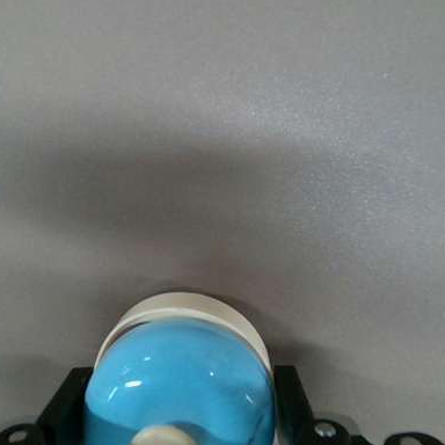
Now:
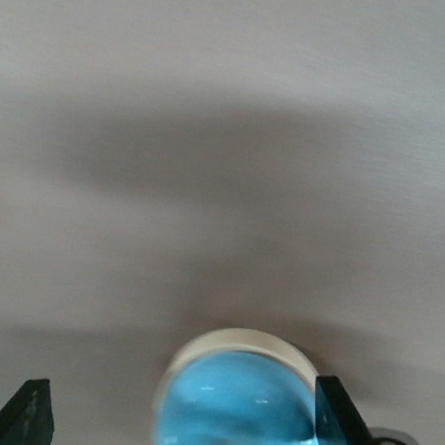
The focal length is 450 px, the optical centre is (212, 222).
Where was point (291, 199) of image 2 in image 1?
[216, 152]
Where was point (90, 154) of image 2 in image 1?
[5, 92]
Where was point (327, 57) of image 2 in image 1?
[259, 7]
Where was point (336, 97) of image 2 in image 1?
[266, 48]
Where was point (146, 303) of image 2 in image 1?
[56, 259]
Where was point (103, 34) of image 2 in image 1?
out of view
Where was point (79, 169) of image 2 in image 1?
out of view
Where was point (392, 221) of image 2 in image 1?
[318, 180]
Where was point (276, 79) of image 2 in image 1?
[206, 25]
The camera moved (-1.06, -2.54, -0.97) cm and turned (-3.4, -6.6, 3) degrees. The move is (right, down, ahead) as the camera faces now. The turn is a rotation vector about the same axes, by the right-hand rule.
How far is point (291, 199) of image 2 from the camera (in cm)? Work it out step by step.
Same point in image 1: (216, 152)
Lens distortion: small
Without the rotation = (216, 152) rotated by (3.4, 6.6, -3) degrees = (264, 122)
Parallax in y = 122 − 199 = -77 px
Pixels from centre = 122 − 222 = -100 px
Depth = (focal length × move down − pixels from centre × move ahead) / parallax = (450 × (-2.54) − (-100) × (-0.97)) / (-77) = (-1143 − 97) / (-77) = -1240 / (-77) = 16.1 cm
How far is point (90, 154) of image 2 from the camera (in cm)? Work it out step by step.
Same point in image 1: (5, 92)
Lens distortion: small
Without the rotation = (5, 92) rotated by (3.4, 6.6, -3) degrees = (55, 79)
Parallax in y = 79 − 154 = -75 px
Pixels from centre = 79 − 222 = -143 px
Depth = (focal length × move down − pixels from centre × move ahead) / parallax = (450 × (-2.54) − (-143) × (-0.97)) / (-75) = (-1143 − 138.71) / (-75) = -1281.71 / (-75) = 17.1 cm
